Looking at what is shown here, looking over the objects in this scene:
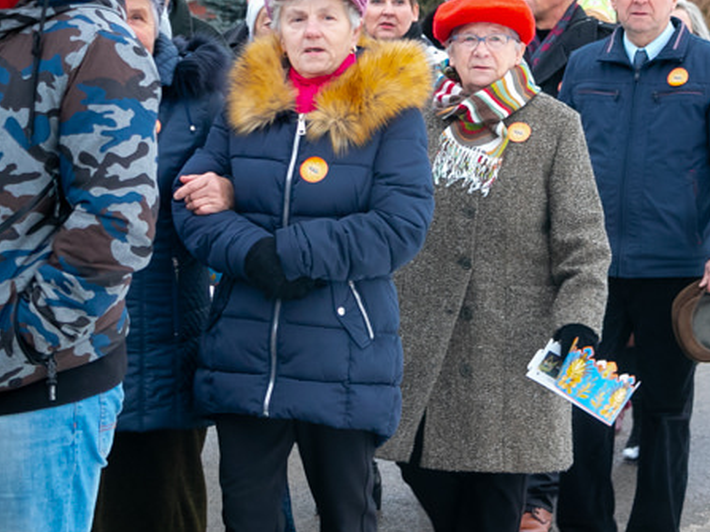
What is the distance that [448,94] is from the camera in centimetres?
453

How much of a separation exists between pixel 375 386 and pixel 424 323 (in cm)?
73

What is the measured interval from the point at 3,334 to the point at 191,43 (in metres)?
1.65

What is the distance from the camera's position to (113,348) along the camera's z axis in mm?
3106

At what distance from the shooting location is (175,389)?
400 cm

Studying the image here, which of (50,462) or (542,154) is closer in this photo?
(50,462)

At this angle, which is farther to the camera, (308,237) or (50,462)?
(308,237)

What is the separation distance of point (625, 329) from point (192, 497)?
185cm

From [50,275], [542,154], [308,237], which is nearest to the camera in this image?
[50,275]

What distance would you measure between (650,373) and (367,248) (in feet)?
5.99

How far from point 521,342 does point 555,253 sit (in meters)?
0.30

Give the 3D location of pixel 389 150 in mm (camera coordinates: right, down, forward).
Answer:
(93, -309, 3739)

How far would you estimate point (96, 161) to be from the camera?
2.84 m

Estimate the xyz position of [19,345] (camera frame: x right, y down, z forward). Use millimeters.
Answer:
(-682, 162, 2853)

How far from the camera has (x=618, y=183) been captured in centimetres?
512

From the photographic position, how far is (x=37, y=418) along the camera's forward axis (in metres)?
2.94

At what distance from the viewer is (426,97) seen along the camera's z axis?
3.81 metres

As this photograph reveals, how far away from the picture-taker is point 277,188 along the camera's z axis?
12.3 ft

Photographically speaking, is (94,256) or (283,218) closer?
(94,256)

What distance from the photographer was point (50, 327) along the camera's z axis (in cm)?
282

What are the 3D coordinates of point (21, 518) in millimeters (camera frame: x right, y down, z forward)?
(-701, 531, 2940)

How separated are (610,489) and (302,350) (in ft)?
6.20

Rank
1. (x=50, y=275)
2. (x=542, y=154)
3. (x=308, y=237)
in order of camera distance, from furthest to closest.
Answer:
(x=542, y=154) > (x=308, y=237) > (x=50, y=275)
